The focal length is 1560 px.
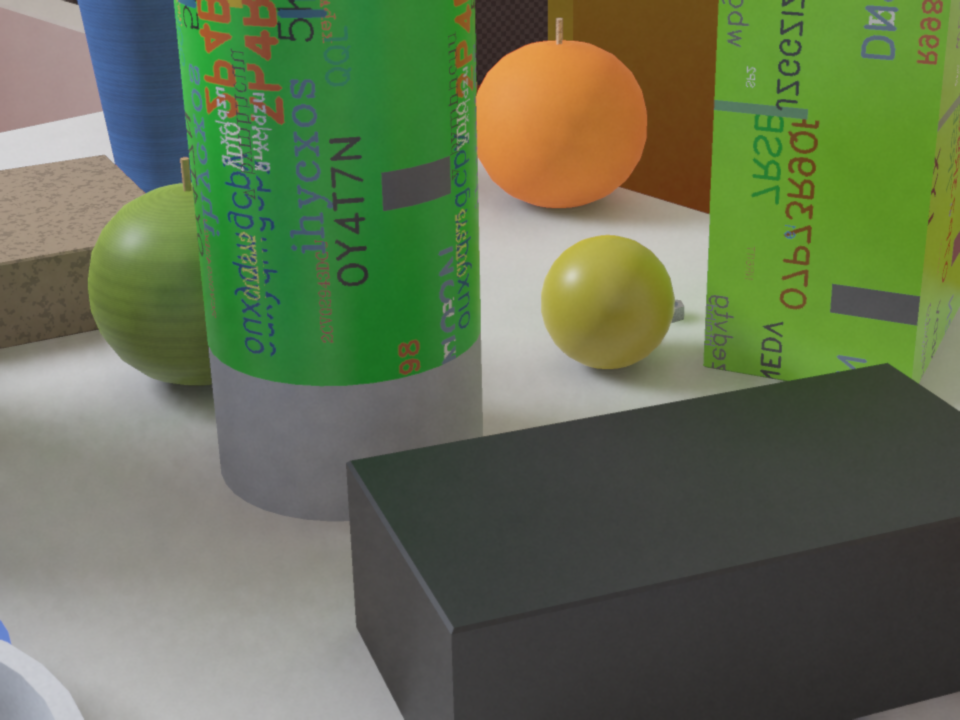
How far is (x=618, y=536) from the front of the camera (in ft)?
1.045

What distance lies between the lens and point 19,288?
1.714ft

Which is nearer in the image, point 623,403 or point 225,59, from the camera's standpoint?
point 225,59

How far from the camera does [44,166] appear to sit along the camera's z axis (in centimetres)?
61.6

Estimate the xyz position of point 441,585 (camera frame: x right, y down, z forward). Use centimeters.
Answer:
(-0.7, 4.4, 30.3)

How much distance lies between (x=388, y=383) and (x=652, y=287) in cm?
11.3

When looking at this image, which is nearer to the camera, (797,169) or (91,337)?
(797,169)

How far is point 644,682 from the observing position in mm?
310

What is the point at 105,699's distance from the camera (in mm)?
347

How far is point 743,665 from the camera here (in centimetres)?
31.7

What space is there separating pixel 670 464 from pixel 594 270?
143 millimetres

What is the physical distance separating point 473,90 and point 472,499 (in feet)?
0.392

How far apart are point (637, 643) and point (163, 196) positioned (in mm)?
240

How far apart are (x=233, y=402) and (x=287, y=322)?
0.035 m

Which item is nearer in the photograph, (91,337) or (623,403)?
(623,403)

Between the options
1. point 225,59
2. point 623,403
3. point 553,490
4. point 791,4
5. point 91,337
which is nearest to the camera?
point 553,490

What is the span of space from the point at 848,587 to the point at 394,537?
0.307 feet

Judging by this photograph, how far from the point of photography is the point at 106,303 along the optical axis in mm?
471

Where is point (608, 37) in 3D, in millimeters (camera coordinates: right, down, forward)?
(170, -426, 2060)

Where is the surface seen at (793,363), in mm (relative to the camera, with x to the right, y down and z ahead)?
(98, 1, 488)

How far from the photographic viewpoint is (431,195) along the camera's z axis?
0.391 meters

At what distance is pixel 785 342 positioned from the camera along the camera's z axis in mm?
486

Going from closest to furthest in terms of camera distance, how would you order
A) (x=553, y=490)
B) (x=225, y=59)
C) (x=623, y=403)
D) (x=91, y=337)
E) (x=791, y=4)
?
(x=553, y=490) < (x=225, y=59) < (x=791, y=4) < (x=623, y=403) < (x=91, y=337)
